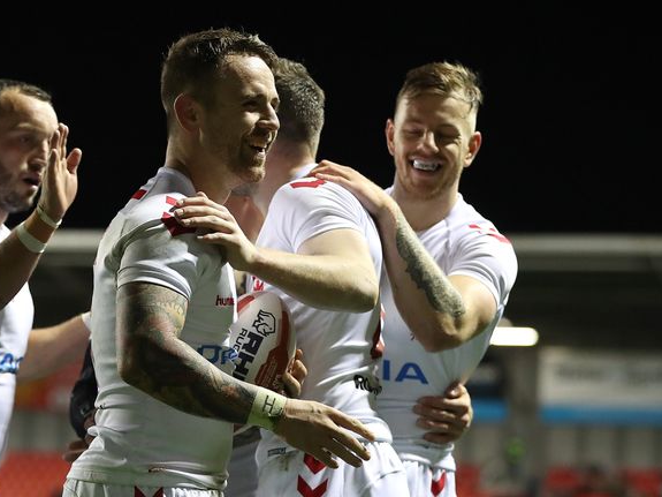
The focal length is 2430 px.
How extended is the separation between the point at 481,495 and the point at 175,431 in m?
35.2

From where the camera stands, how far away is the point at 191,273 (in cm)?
639

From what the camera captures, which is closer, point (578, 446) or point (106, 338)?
point (106, 338)

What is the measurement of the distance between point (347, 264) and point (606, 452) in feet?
159

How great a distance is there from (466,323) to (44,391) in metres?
33.1

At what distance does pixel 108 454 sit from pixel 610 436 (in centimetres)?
4916

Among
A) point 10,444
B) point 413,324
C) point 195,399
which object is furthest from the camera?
point 10,444

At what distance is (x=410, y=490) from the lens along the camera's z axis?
8948 mm

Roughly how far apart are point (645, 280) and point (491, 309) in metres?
30.9

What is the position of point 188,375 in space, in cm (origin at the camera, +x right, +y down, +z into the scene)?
(-36, 32, 613)

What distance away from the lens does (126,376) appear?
20.3 ft

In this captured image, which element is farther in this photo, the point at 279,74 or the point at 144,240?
the point at 279,74

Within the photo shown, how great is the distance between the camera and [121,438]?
659 centimetres

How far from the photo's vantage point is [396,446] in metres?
8.96

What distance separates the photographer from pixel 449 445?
30.6ft

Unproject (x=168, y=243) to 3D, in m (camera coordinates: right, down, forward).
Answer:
(-0.42, -0.01, 6.31)

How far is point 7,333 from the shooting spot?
985cm

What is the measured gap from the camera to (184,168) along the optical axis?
7.05 meters

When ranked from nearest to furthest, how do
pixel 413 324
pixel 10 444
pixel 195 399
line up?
1. pixel 195 399
2. pixel 413 324
3. pixel 10 444

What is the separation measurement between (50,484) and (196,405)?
3125cm

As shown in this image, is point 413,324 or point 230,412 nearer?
point 230,412

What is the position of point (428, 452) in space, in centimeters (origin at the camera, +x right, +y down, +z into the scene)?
(37, 76, 910)

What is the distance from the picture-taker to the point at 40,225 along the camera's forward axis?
8.63 m
